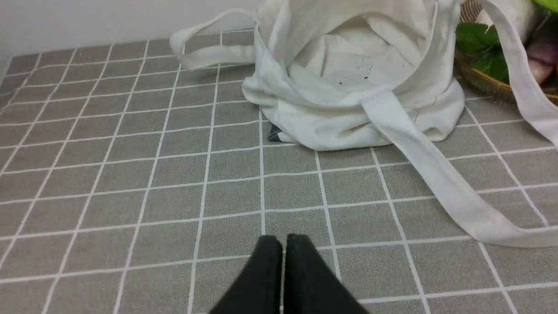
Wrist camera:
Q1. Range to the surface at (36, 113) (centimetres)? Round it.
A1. Approximately 44 cm

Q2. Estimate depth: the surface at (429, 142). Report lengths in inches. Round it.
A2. Approximately 11 in

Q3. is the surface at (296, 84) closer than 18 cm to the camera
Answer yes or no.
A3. No

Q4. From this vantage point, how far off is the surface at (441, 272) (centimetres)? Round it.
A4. Approximately 26 cm

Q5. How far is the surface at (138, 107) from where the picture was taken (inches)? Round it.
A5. Approximately 17 in

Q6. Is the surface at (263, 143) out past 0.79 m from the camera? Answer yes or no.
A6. No

